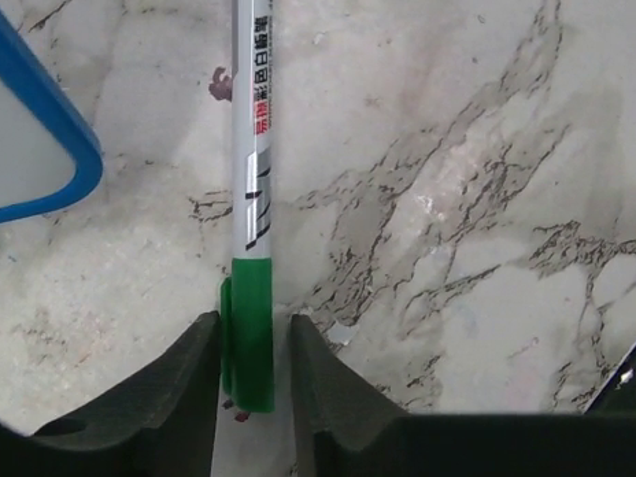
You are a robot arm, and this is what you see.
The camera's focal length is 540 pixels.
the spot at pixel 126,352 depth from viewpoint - 149 mm
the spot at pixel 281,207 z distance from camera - 151 mm
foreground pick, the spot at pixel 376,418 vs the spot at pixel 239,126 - The spot at pixel 376,418
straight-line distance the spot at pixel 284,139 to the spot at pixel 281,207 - 19 mm
